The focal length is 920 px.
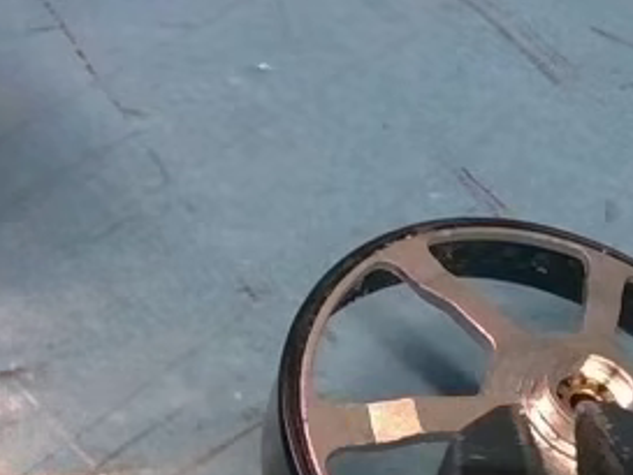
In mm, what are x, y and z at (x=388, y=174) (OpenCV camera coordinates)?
(16, -13, 196)

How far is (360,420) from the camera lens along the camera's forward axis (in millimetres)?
109

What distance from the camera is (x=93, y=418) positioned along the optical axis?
0.508 feet

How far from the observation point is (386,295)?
0.565ft

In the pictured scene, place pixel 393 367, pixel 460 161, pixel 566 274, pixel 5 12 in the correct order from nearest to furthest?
pixel 566 274 → pixel 393 367 → pixel 460 161 → pixel 5 12

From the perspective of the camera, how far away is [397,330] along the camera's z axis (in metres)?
0.17

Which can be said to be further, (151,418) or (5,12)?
(5,12)

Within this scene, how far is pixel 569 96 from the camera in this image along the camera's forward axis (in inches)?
8.53

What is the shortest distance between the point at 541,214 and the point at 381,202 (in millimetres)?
33

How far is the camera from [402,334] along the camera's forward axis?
0.17m

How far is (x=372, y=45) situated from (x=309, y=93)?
0.02m

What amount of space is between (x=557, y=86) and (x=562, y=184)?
3.4cm

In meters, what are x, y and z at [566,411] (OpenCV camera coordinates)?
(0.029, 0.020, 0.104)

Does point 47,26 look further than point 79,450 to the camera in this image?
Yes

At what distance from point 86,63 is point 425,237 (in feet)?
0.38

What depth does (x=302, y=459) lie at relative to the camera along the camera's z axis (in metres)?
0.10

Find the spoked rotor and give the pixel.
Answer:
[548, 436]

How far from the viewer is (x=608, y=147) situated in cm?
20.5
